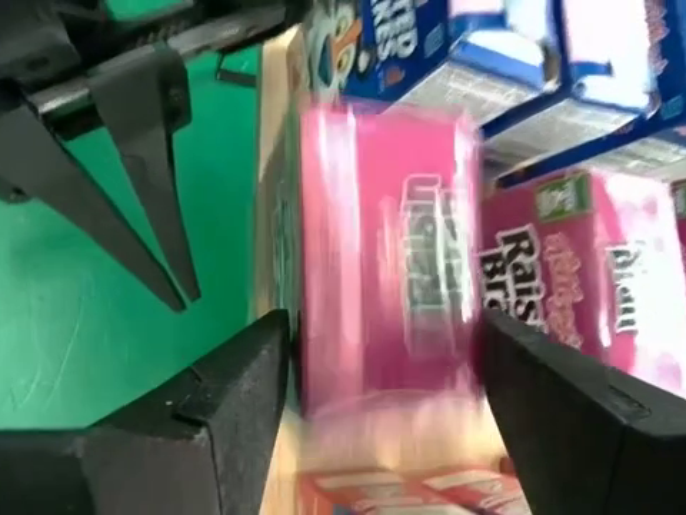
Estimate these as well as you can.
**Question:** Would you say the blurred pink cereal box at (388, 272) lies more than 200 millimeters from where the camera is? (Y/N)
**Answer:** N

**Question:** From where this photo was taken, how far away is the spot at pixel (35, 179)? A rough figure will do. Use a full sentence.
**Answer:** The camera depth at the spot at pixel (35, 179) is 138 millimeters.

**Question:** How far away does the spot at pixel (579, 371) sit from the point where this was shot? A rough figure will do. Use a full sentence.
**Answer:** The z-distance from the camera to the spot at pixel (579, 371) is 73 millimeters.

